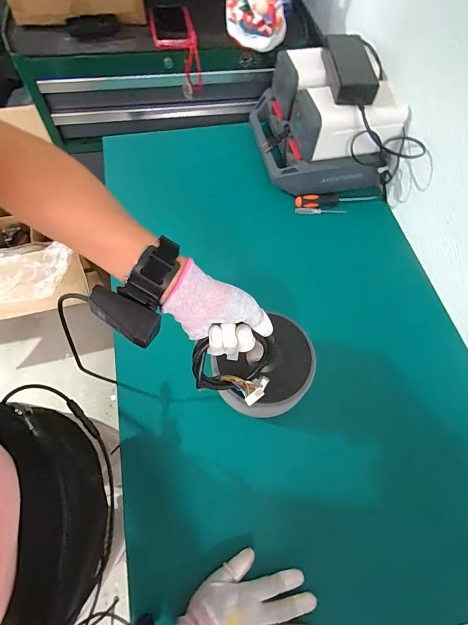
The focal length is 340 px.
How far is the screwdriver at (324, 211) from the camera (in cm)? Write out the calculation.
Opposite edges: (294, 211), (346, 212)
Real size across the line of sight ≈ 11.0 cm
Size in pixels = √((346 − 294)² + (212 − 211)²) = 52 px
Depth = focal length × real size ÷ size in pixels = 340 × 11.0 ÷ 52 = 71.9 cm
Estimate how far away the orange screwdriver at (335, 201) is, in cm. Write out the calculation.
Opposite edges: (295, 199), (377, 199)
Real size across the line of sight ≈ 17.6 cm
Size in pixels = 377 − 295 = 82 px
Depth = focal length × real size ÷ size in pixels = 340 × 17.6 ÷ 82 = 73.0 cm
